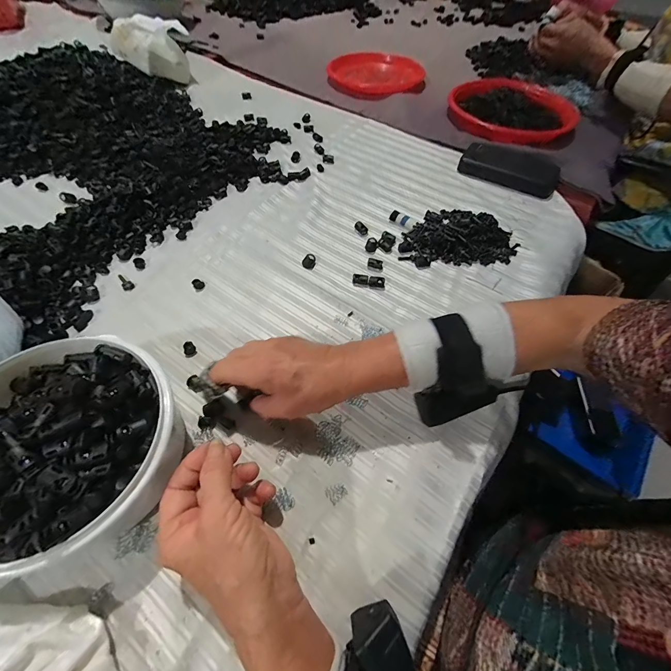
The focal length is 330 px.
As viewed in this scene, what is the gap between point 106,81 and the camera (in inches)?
22.74

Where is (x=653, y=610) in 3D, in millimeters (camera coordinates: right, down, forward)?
(188, 163, 193)

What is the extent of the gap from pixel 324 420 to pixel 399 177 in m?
0.421

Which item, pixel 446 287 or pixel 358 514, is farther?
pixel 446 287

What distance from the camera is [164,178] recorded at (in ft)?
1.537

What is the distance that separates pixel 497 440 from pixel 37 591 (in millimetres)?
390

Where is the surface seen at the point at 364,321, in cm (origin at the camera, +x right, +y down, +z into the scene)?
(3.5, -1.7, 38.7)

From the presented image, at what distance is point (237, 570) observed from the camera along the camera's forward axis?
188 mm

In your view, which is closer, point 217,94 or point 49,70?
point 49,70

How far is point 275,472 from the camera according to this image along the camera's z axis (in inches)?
11.48

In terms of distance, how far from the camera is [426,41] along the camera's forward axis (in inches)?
33.20

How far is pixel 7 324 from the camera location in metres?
0.318

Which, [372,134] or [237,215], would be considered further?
[372,134]

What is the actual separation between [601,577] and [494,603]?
0.358 feet

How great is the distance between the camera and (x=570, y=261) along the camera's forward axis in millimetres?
421

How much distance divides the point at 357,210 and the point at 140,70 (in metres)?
0.553

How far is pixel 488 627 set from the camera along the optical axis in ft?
0.916

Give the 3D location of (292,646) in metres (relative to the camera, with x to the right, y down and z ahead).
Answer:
(-0.024, 0.174, 0.182)

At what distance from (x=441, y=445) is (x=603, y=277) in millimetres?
589

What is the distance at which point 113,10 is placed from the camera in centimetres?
80.9

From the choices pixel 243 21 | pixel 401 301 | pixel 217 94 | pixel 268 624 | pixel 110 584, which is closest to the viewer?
pixel 268 624

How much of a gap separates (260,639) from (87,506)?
0.132 m

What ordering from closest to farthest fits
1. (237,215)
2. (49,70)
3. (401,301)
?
(401,301) → (237,215) → (49,70)
